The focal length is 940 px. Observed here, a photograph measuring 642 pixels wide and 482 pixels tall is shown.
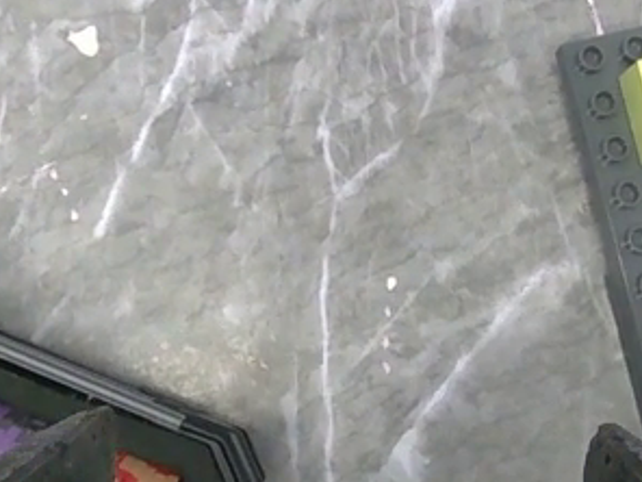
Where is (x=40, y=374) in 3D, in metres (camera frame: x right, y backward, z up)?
(-0.080, -0.272, -0.039)

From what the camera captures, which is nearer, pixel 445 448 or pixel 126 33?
pixel 445 448

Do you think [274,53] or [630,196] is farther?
[274,53]

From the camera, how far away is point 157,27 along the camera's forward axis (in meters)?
0.34

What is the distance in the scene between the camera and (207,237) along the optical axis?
33.0 centimetres

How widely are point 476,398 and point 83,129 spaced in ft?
0.54

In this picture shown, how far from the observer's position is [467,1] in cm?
34.6

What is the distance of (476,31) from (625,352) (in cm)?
12.7

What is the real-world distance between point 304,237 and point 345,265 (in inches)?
0.69

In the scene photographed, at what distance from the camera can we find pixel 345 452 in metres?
0.32

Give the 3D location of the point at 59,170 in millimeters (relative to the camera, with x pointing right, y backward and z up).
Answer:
(-89, -332, 23)

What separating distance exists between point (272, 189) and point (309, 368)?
0.06 metres

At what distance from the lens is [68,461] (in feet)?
0.42

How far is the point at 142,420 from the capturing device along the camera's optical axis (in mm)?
268

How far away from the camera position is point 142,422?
0.880 ft

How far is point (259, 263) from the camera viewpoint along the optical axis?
0.33 meters

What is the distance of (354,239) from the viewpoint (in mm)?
331

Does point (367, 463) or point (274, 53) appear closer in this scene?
point (367, 463)

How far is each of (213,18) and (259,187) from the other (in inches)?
2.47

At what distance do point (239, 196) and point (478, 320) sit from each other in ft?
0.31

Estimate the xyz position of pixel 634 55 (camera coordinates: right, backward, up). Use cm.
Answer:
(10.7, -31.8, 6.3)
